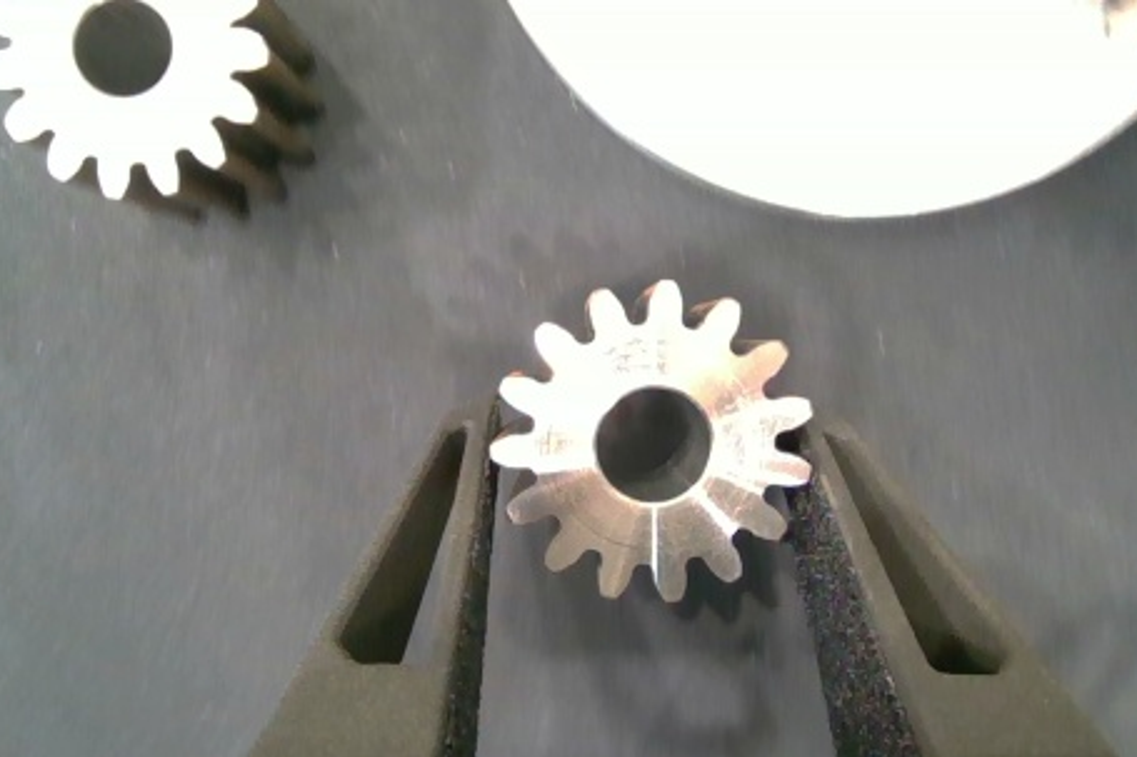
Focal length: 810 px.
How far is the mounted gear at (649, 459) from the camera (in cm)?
11.3
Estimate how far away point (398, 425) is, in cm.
14.8
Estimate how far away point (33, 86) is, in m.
0.12
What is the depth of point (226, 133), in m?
0.12
